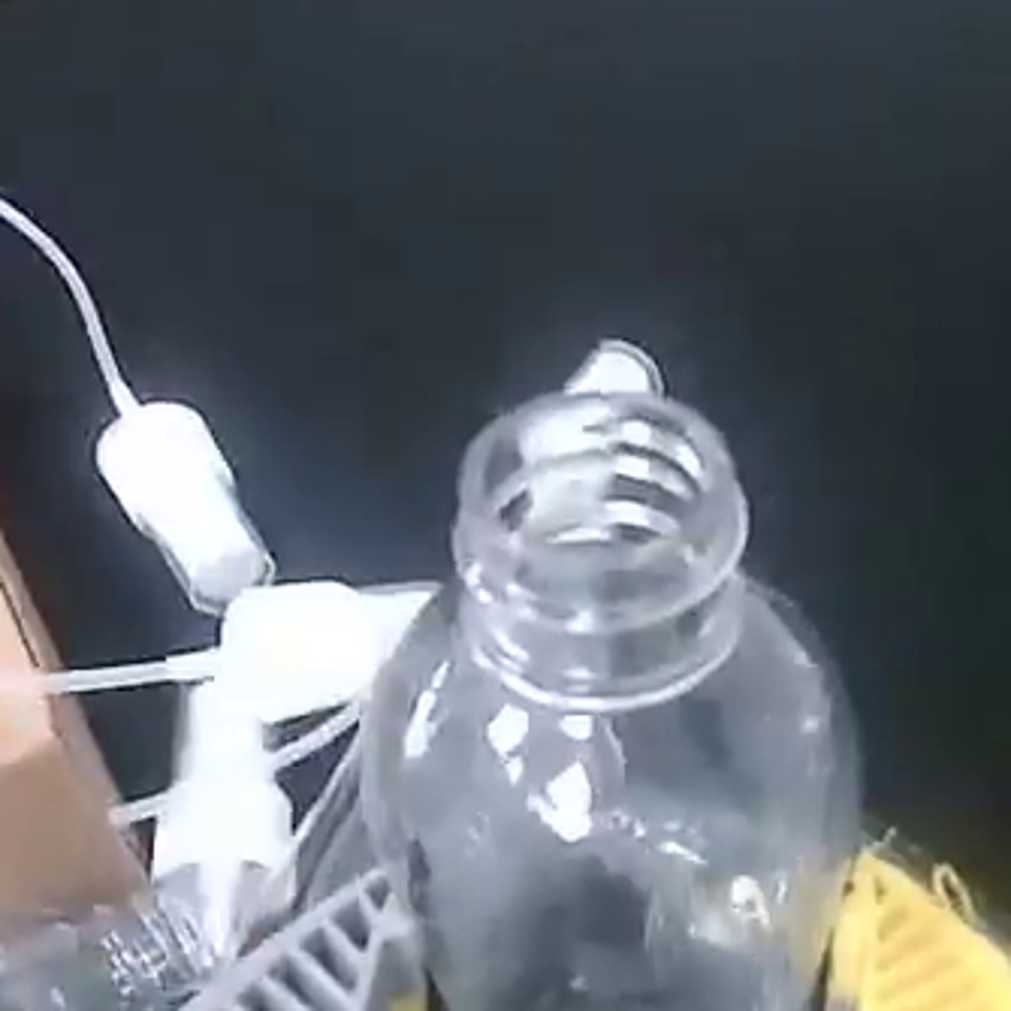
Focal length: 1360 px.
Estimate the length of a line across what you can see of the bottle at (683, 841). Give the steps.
Physical size ≈ 3.9 cm
Opposite edges: (410, 910), (855, 798)
Apparent size = √((855 - 410)² + (910 - 798)²) = 459 px
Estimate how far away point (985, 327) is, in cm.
38.2
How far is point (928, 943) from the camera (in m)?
0.116
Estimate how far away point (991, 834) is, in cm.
27.3
